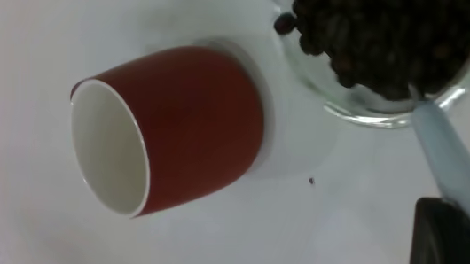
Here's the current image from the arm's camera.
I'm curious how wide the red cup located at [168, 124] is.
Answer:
around 11.5 centimetres
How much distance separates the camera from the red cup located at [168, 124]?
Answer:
around 28.0 centimetres
